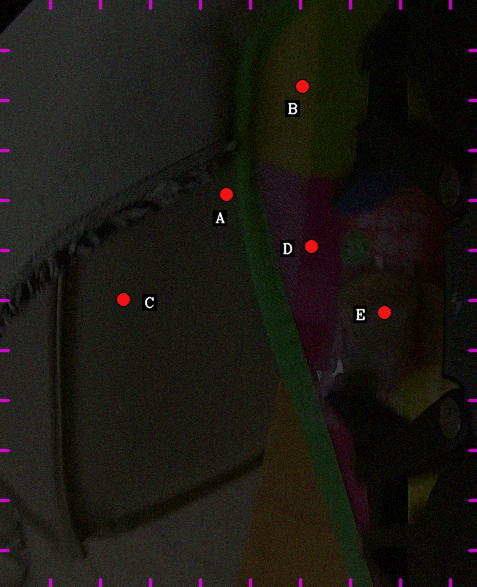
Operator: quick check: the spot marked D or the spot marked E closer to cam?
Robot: spot marked E
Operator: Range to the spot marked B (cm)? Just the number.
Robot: 17
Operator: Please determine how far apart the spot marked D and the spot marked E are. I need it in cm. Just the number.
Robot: 4
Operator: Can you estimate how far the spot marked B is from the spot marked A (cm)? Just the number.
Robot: 8
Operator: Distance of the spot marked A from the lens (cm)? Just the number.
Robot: 14
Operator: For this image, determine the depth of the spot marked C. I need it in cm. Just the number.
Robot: 11
